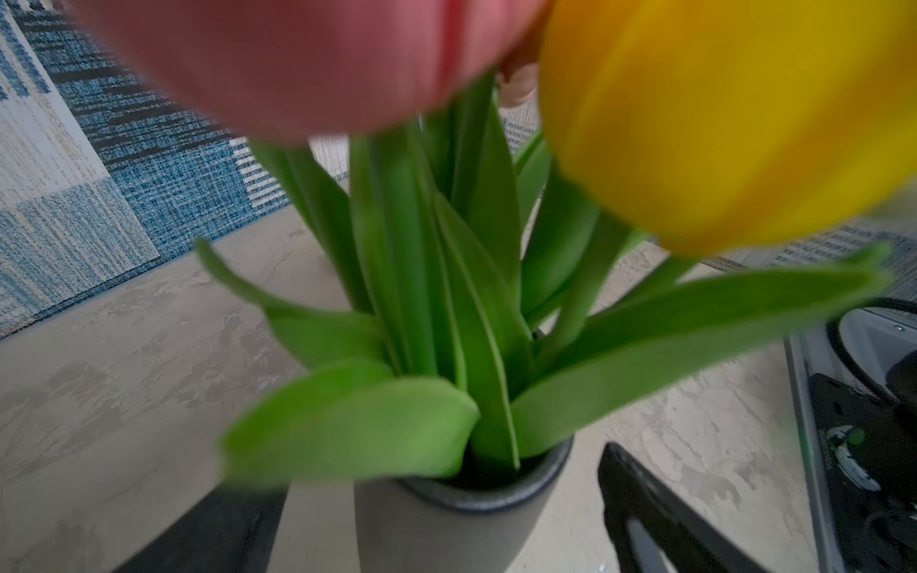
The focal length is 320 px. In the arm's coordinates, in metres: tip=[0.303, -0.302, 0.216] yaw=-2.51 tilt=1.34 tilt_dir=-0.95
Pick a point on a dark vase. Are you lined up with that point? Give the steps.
Dark vase: at (447, 525)
Spot straight below the gripper: below the image
Error right in the image ≈ 0.003 m
Error up in the image ≈ -0.015 m, after correcting for the viewing angle (in raw pixels, the point is above the landing spot)
Image right, in the arm's axes = (cos(yaw), sin(yaw)) = (cos(-2.51), sin(-2.51)) = (-0.807, -0.590)
Image up, in the arm's axes = (-sin(yaw), cos(yaw)) = (0.590, -0.807)
Move = error right · image right + error up · image up = 0.003 · (-0.807, -0.590) + (-0.015) · (0.590, -0.807) = (-0.011, 0.010) m
New position = tip + move = (0.303, -0.302) + (-0.011, 0.010) = (0.292, -0.292) m
Length of the move = √((-0.011)² + 0.010²) = 0.015 m
Lined up (within 0.02 m)? 0.015 < 0.02, so yes
